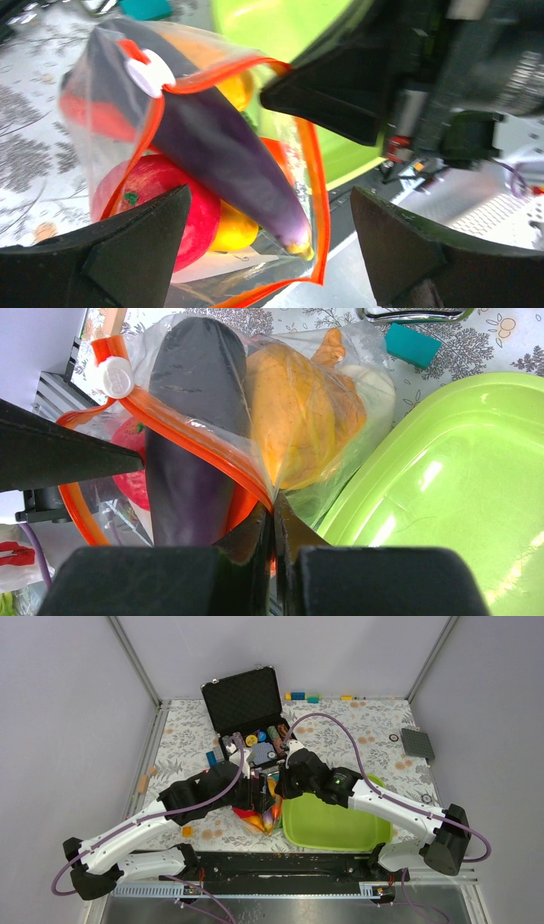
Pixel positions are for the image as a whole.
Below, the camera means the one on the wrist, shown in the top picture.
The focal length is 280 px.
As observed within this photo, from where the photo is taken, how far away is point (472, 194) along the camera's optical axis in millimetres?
601

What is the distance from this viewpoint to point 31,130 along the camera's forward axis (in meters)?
0.278

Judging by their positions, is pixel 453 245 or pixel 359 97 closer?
pixel 453 245

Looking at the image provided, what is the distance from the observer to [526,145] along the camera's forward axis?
0.340m

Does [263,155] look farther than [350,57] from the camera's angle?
Yes

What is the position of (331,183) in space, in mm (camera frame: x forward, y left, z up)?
(345, -72, -33)

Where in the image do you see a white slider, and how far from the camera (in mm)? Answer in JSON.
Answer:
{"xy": [149, 70], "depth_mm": 107}

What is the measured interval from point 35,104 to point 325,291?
457mm

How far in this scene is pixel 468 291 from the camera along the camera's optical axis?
0.061 metres

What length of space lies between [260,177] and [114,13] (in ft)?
0.916

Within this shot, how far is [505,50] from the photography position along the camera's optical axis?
3.90 inches

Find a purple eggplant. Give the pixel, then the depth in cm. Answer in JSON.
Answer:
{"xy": [218, 147], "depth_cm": 14.3}

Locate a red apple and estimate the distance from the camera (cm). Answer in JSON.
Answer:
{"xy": [201, 221], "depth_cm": 17.1}

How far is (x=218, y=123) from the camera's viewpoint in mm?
141

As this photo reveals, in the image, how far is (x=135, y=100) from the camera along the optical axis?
0.381 ft

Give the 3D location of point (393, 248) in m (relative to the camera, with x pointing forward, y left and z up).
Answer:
(0.098, -0.043, -0.033)

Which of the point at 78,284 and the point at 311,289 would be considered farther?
the point at 311,289

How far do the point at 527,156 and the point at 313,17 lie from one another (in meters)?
0.340

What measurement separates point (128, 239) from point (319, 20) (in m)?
0.418

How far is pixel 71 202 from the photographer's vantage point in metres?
0.295
